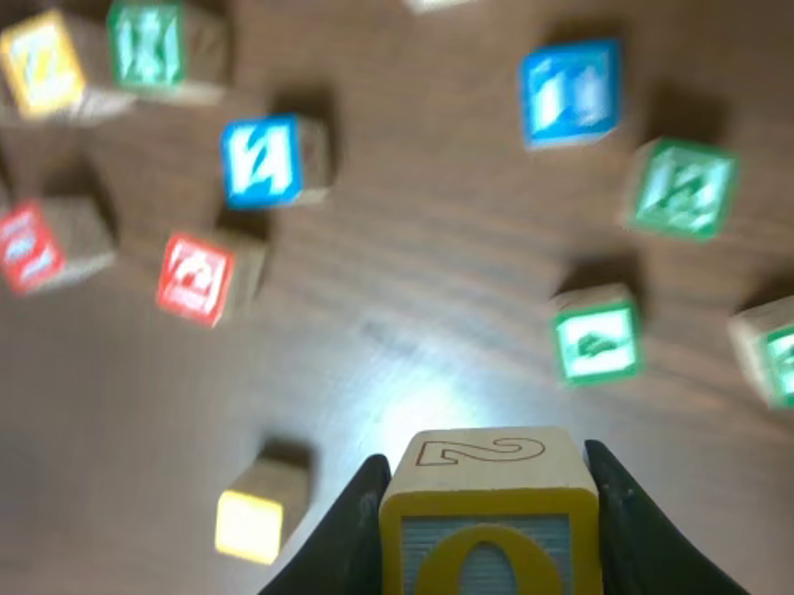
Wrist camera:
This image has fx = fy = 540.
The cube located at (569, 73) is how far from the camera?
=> approximately 0.184 meters
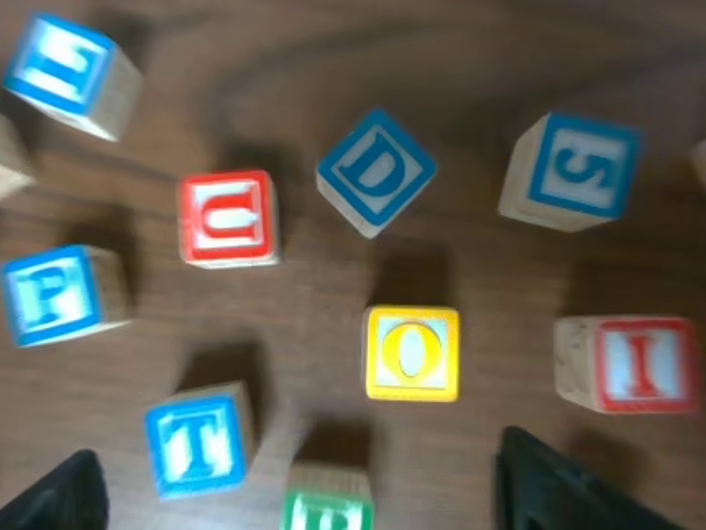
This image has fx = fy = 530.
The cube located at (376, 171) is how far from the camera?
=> approximately 0.178 meters
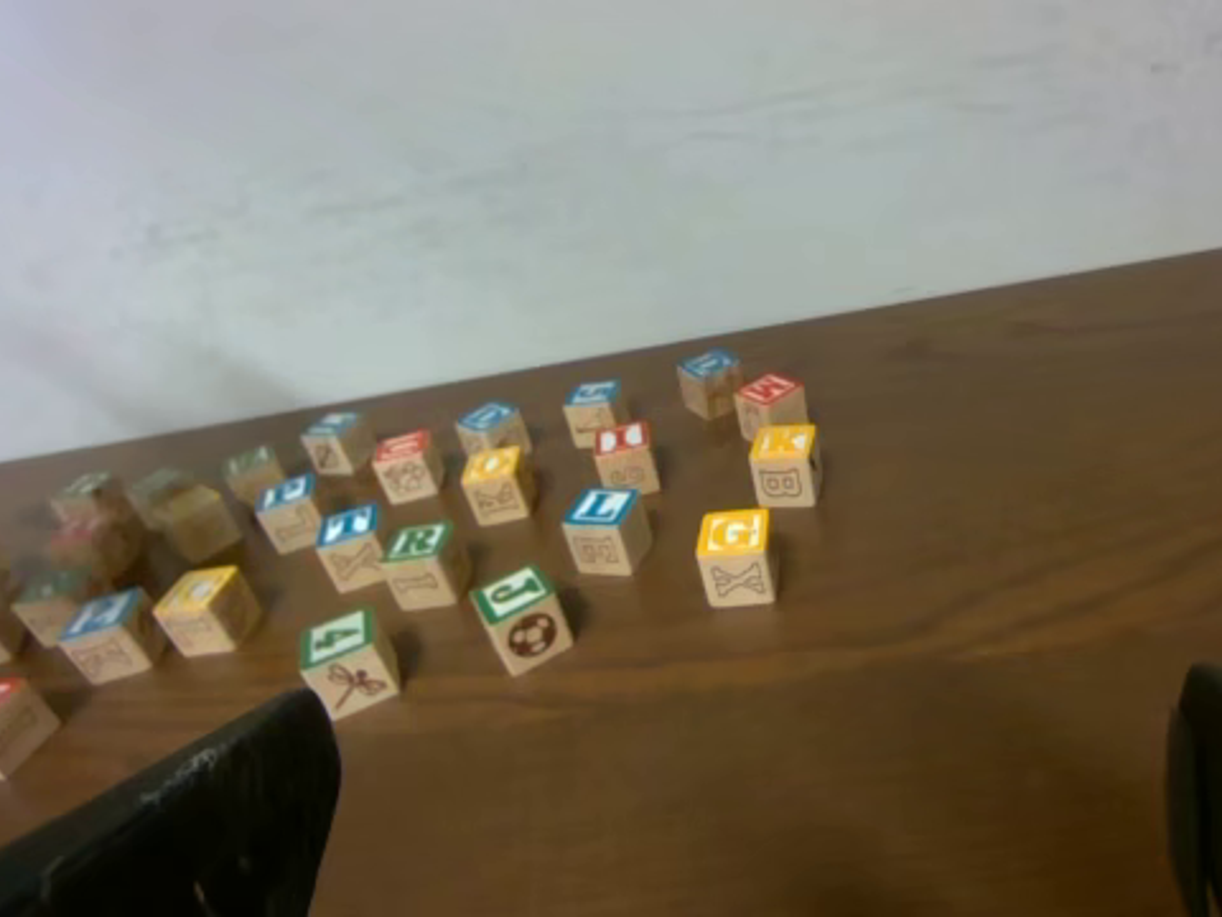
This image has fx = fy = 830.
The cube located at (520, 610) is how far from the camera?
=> approximately 0.341 meters
